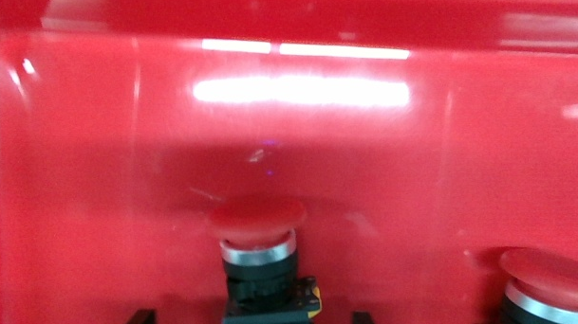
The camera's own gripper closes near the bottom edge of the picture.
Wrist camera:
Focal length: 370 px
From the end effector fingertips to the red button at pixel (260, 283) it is 0.042m.
